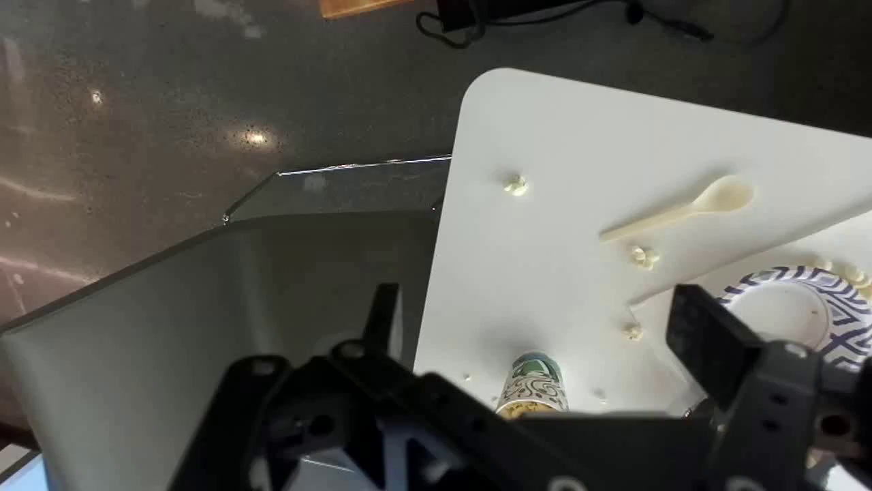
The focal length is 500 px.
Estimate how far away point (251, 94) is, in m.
1.485
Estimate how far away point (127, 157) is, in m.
1.670
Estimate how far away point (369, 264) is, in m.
1.021
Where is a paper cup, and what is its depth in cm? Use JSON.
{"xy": [534, 394], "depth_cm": 52.2}
